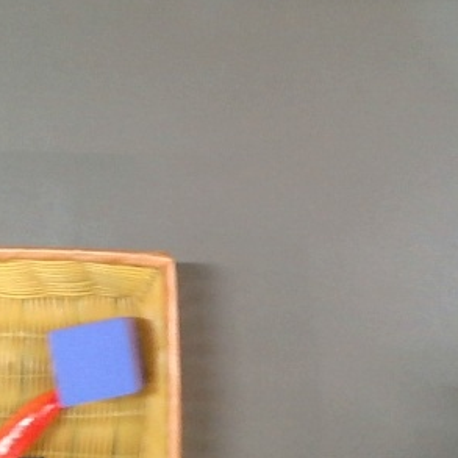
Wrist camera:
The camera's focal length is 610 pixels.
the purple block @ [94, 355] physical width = 66 mm
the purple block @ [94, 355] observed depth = 474 mm
